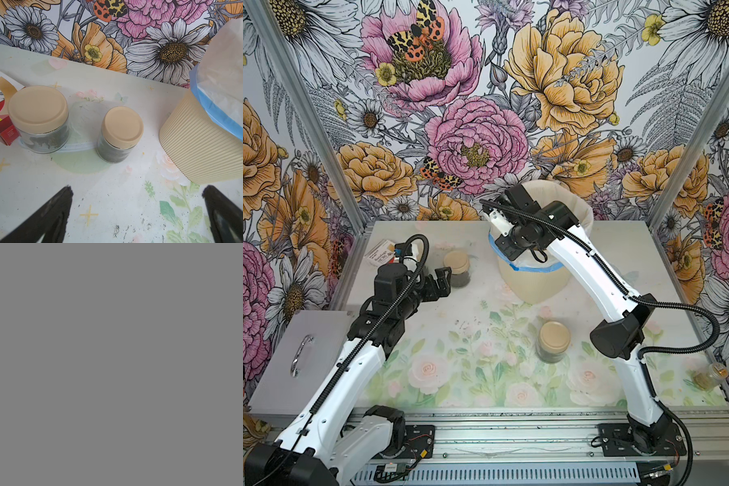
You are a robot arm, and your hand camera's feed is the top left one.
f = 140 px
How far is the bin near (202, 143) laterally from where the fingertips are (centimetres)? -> Right: 13.1 cm.
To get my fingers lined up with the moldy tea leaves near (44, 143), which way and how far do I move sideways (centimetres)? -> Left: 17.4 cm.
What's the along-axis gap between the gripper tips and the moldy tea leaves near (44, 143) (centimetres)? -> 14.0 cm.
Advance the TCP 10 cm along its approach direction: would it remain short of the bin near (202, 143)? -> Yes.
